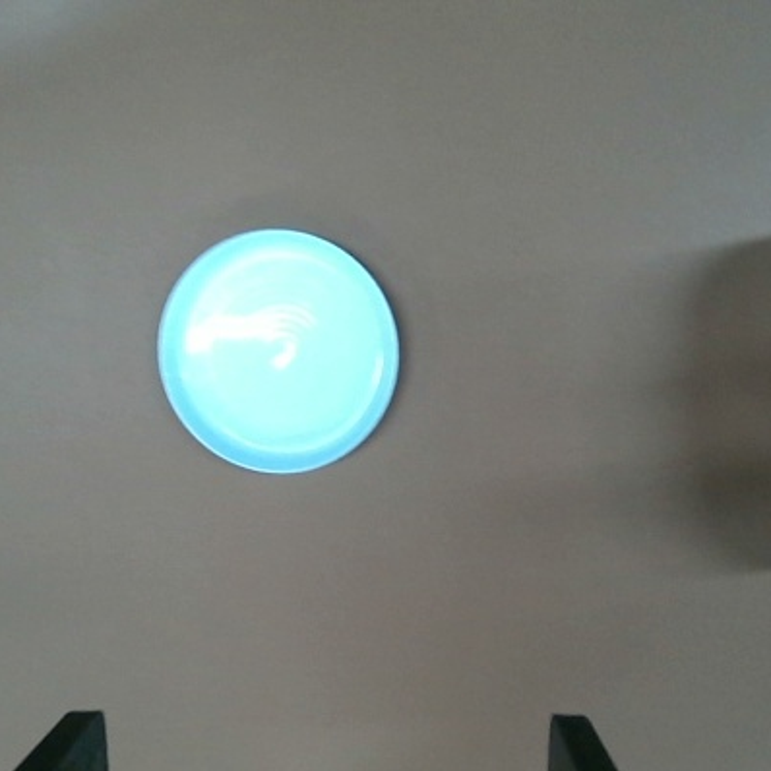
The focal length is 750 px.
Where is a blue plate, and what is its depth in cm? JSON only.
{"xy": [279, 334], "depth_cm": 58.2}
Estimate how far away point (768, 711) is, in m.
0.62
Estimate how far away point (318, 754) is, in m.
0.65
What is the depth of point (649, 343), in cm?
57.5
